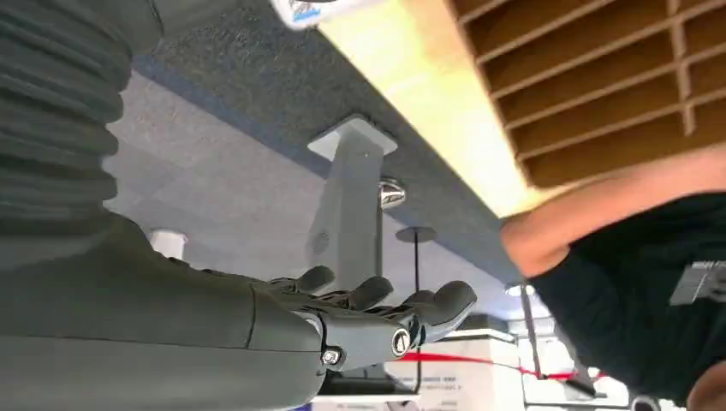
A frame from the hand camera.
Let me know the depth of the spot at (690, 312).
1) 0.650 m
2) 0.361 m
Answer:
1) 0.650 m
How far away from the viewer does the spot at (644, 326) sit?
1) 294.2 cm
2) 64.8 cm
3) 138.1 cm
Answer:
2) 64.8 cm
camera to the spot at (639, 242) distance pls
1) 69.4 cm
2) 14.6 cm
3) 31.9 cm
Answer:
1) 69.4 cm
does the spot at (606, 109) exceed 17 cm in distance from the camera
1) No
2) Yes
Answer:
2) Yes
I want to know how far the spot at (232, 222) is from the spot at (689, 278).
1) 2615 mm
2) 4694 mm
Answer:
1) 2615 mm
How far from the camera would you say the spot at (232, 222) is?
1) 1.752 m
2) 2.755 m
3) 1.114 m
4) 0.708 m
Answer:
2) 2.755 m
